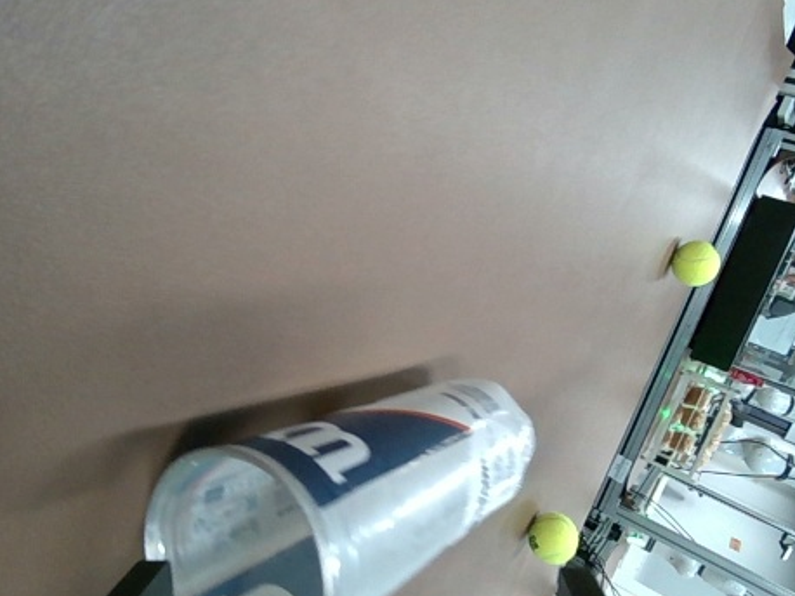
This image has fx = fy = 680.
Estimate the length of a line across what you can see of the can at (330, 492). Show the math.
Actual size ≈ 7.4 cm
Edge pixels: (281, 429), (402, 585)
Apparent size = √((402 − 281)² + (585 − 429)²) = 197 px
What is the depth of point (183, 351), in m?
0.21
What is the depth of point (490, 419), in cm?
32.3
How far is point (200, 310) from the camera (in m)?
0.21
